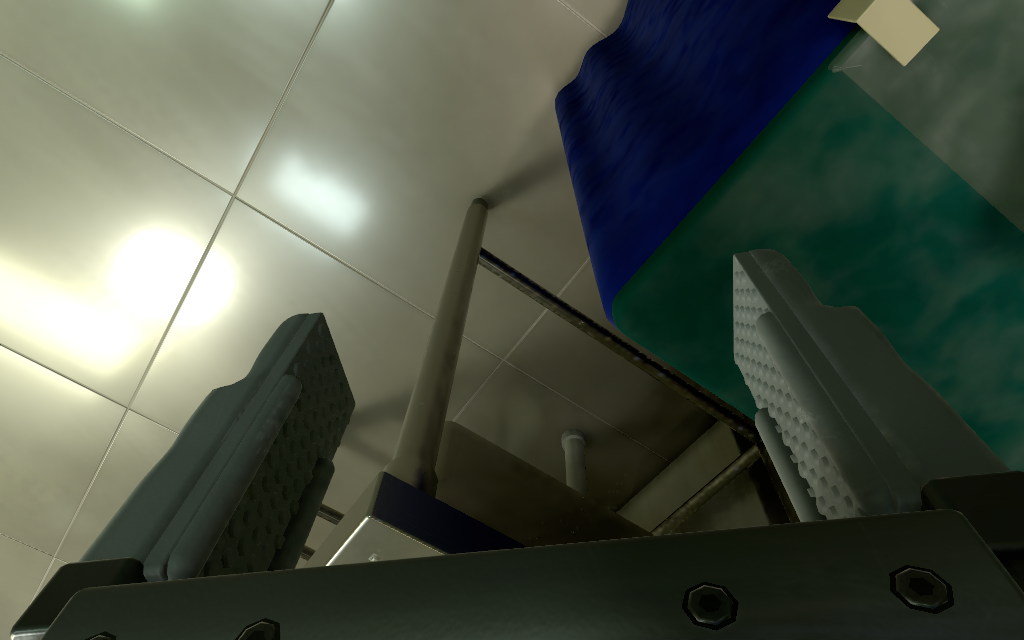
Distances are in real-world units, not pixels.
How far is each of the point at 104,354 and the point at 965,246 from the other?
150.5 centimetres

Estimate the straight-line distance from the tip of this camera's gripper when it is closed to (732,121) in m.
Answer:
0.308

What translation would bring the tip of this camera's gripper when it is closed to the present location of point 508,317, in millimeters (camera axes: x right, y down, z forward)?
(-11, -8, 1121)

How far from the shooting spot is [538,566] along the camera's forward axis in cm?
6.4

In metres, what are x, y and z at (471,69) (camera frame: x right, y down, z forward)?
(-0.067, -0.413, 1.051)

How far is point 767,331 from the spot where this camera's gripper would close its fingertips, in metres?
0.057

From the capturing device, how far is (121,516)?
0.319ft

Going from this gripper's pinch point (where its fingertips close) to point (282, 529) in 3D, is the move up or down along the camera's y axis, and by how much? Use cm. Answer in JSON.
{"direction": "down", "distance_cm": 3.6}

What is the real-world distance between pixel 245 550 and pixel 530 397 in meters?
1.270

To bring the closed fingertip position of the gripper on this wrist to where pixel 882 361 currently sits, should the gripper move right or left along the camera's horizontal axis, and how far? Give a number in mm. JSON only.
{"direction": "right", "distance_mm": 53}

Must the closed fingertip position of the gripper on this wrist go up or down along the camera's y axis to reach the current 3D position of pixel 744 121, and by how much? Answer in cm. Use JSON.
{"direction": "up", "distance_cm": 12.3}

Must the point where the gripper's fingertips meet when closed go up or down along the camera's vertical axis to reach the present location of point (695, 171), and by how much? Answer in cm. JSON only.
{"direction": "up", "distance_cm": 9.8}

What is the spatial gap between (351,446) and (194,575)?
1424 millimetres

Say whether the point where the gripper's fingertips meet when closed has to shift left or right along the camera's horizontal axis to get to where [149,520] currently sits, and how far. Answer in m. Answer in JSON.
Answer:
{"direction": "left", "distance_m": 0.058}

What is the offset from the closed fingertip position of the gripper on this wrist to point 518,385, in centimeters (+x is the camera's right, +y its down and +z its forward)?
(1.0, 13.6, 120.0)

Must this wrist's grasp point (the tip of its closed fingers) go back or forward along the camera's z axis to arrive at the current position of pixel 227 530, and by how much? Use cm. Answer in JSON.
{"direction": "back", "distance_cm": 5.0}

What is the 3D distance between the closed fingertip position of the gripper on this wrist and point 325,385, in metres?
0.049

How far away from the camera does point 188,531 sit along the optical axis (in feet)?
0.305

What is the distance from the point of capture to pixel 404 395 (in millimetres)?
1379

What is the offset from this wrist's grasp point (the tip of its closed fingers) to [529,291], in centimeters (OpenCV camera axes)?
(2.3, -4.8, 85.4)
